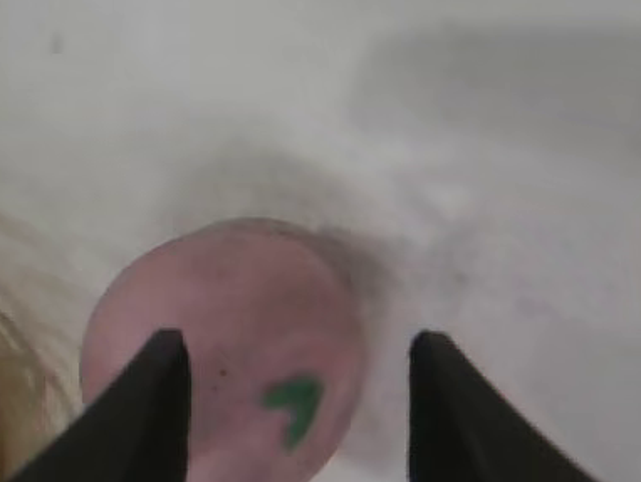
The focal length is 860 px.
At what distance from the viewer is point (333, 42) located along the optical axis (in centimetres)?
21.3

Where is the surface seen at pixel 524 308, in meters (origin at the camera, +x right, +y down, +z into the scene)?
(0.048, 0.016, 0.205)

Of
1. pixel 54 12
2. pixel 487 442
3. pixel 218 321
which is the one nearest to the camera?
pixel 487 442

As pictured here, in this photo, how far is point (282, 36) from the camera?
21.6 cm

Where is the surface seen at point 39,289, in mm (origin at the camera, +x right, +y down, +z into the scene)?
(-77, 13, 237)

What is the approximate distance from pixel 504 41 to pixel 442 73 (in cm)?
1.6

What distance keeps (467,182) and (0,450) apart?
148 millimetres

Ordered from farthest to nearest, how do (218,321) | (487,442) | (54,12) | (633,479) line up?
(54,12) > (633,479) > (218,321) > (487,442)

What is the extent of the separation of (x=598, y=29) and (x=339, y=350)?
0.094 m

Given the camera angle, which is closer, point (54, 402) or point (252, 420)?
point (252, 420)

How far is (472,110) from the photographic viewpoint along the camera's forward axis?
205mm

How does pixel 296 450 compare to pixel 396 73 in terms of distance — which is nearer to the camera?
pixel 296 450

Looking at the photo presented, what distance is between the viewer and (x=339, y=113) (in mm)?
213

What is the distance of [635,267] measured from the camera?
0.199 meters

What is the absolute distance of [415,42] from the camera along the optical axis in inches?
8.18

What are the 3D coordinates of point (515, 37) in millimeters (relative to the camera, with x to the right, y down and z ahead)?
(46, -48, 202)

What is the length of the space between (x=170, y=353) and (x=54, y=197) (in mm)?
136

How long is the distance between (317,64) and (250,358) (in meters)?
0.080

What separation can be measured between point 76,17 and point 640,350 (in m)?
0.165

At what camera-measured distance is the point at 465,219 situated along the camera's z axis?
0.207m

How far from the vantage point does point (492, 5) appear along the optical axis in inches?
7.98

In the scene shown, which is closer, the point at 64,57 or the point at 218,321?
the point at 218,321

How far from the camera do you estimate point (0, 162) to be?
0.238m
